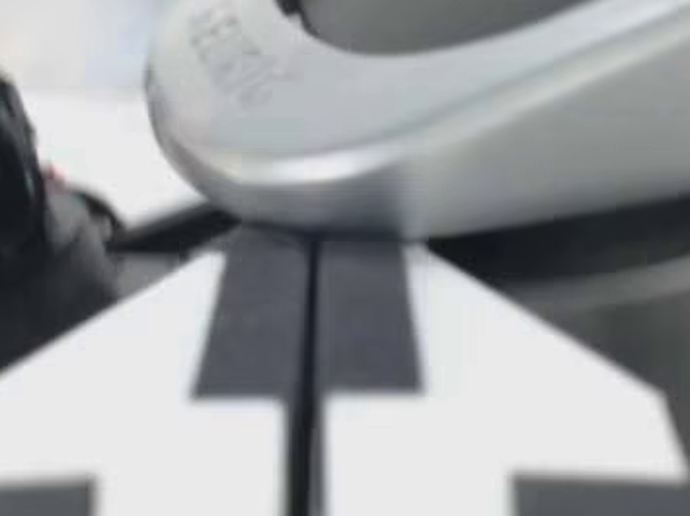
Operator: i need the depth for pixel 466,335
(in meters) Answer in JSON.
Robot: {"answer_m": 0.082}
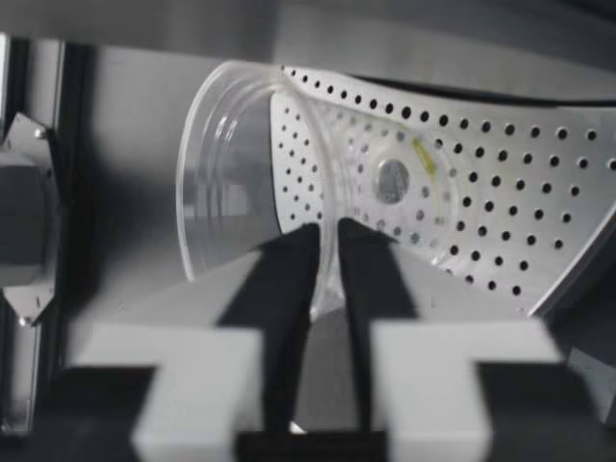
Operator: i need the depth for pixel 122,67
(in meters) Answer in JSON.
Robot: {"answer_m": 0.490}
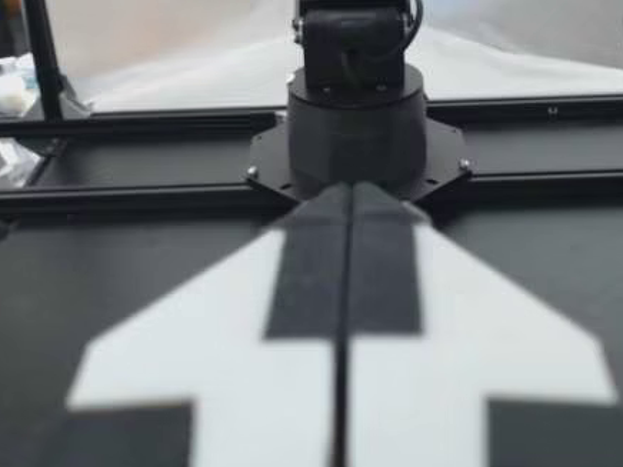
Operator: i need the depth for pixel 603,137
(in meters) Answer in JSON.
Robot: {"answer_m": 0.895}
